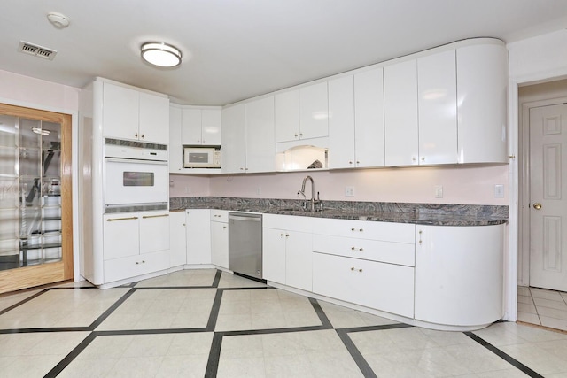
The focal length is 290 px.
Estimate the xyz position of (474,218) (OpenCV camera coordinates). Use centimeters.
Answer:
(164, 25, 246)

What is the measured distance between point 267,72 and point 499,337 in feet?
10.3

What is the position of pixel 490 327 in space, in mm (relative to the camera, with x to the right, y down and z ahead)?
(1699, 1135, 2352)

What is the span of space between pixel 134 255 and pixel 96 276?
0.42m

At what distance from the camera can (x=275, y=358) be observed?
6.33 feet

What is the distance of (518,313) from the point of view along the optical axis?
2580 millimetres

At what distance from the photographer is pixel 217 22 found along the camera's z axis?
2146mm

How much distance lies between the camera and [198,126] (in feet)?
13.8

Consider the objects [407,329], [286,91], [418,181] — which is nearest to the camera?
[407,329]

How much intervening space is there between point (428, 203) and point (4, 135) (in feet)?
14.9

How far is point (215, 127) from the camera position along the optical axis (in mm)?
4250

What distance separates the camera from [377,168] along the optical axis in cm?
312

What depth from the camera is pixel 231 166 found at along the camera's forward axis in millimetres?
4117

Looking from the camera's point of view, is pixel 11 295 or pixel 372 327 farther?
pixel 11 295

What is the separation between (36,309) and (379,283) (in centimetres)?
317

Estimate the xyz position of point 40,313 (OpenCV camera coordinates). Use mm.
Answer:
(-2201, 1131, 2592)

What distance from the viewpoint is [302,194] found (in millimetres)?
3771

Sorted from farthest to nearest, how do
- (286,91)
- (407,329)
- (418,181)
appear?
(286,91) → (418,181) → (407,329)

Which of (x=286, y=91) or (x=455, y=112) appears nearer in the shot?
(x=455, y=112)

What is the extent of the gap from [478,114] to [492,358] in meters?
1.81

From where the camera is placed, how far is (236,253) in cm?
365

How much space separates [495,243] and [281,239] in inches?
76.6

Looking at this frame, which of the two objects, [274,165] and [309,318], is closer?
[309,318]
